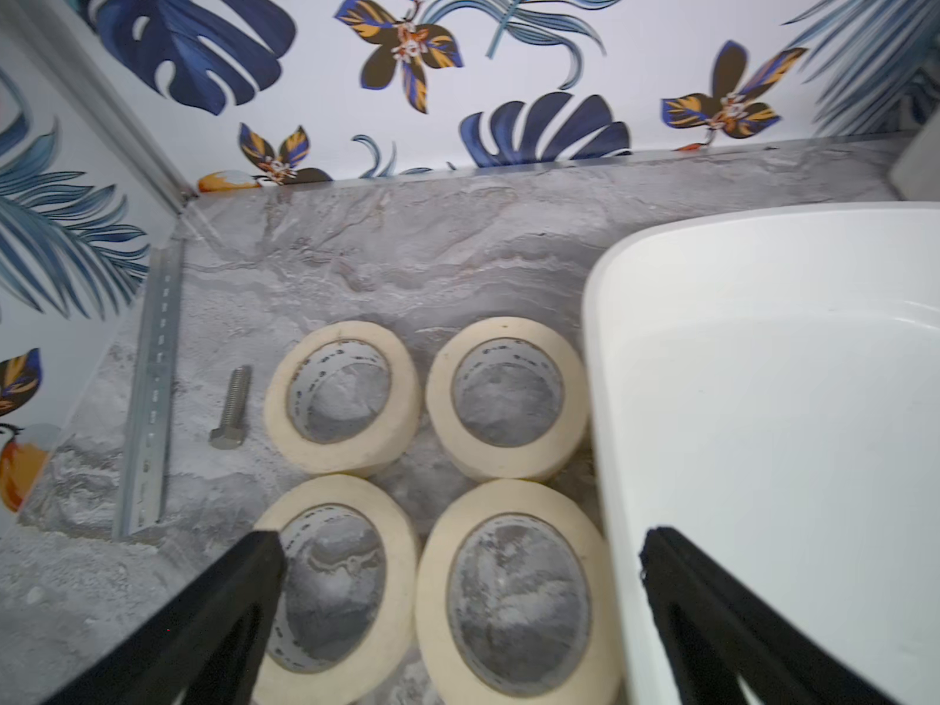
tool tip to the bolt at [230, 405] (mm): 301
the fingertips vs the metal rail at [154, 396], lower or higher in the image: lower
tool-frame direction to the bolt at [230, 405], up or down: down
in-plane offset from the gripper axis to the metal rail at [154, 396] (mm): left 275; down 120
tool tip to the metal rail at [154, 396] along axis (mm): 228
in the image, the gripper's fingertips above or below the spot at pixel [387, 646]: above
